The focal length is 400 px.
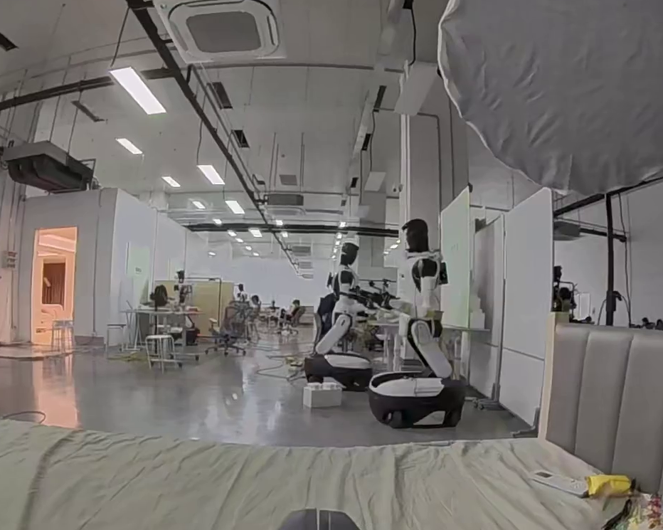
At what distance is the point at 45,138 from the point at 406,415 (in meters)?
7.67

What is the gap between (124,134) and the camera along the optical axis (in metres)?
7.23

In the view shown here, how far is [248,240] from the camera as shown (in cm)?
759.4

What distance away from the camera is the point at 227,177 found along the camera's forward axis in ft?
26.17

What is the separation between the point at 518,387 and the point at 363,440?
1.36m

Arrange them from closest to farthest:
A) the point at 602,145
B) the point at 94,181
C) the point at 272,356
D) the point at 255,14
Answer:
the point at 602,145 < the point at 255,14 < the point at 272,356 < the point at 94,181

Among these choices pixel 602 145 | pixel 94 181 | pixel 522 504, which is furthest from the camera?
pixel 94 181

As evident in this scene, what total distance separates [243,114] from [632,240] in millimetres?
7799

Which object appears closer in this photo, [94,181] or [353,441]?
[353,441]

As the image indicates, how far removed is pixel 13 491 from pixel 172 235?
7.48m

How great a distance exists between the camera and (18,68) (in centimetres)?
479.2

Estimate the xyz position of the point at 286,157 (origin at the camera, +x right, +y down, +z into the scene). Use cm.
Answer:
(-93.8, -230.5, 844.5)

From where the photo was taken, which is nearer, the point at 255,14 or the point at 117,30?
the point at 255,14

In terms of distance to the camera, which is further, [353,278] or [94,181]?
[94,181]

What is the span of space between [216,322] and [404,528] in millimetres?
6379

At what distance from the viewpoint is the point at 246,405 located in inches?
131.52

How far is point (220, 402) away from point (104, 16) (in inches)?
198.10

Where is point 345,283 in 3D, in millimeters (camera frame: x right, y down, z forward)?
(139, 182, 4045)

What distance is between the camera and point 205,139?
7265 millimetres

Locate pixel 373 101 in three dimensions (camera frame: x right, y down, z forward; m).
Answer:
(0.702, -2.799, 6.570)

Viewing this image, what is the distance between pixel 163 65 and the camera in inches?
175.96

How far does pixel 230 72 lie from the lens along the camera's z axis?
21.141 feet

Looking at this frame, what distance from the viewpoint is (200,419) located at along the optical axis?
288.6cm
